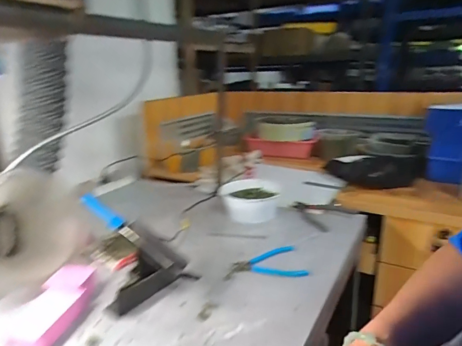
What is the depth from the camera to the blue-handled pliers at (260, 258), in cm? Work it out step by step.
Opposite edges: (226, 275), (309, 273)
Real size across the line of sight ≈ 16.7 cm
Size in the image = sqrt((309 - 226)^2 + (275 - 273)^2) = 83 px
Focal length ≈ 340 px
Distance = focal length * real size / size in the image = 340 * 16.7 / 83 = 68.4 cm
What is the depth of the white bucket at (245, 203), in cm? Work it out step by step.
Opposite edges: (218, 195), (279, 195)
Real size across the line of sight ≈ 16.7 cm
Size in the image = 279 - 218 = 61 px
Distance = focal length * real size / size in the image = 340 * 16.7 / 61 = 93.1 cm
